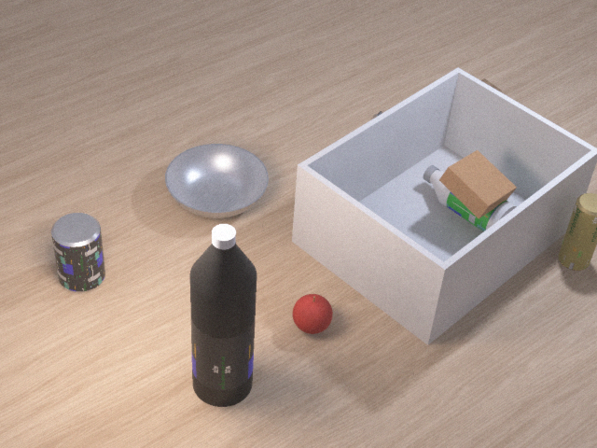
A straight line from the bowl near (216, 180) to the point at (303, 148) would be 0.19 metres long.
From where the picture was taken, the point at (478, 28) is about 2.23 metres away.
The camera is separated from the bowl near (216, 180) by 1.83 metres.
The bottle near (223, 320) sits 1.36 metres from the camera.
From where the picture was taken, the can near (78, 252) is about 1.56 metres away.
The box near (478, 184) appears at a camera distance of 1.70 metres.
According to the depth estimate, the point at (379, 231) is 1.55 metres from the camera.
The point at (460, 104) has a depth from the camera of 1.86 metres.
